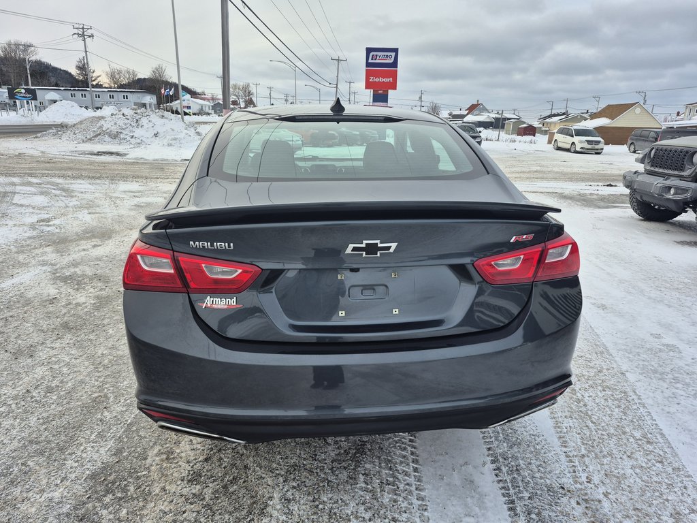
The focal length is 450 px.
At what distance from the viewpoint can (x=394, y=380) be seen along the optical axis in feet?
5.50

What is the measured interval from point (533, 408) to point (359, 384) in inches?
30.8

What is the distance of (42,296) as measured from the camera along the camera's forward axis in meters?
4.14

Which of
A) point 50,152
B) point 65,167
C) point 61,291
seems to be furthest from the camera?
point 50,152

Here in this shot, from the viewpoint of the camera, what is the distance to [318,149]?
8.21 ft

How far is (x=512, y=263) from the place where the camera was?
5.76ft

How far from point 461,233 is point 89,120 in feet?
95.9

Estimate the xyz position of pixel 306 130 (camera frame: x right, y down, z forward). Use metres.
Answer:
(-0.24, -0.76, 2.64)

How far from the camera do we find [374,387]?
5.50 feet

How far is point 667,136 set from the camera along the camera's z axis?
813 centimetres

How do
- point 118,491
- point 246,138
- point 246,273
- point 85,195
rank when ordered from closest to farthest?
point 246,273, point 118,491, point 246,138, point 85,195

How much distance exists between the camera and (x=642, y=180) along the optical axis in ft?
22.8

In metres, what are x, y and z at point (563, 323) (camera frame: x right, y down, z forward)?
(0.89, 0.26, 1.87)

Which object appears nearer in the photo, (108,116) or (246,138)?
(246,138)

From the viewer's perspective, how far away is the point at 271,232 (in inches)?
64.1

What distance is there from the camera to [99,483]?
6.77 ft

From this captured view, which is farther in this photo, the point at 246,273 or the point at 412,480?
the point at 412,480

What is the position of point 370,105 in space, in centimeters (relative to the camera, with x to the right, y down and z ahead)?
(17, -119, 347)

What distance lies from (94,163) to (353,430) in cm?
1608

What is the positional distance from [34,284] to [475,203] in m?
4.46

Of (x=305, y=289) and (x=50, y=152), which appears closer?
(x=305, y=289)

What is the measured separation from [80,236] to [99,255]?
3.45 feet

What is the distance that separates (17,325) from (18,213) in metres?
4.68
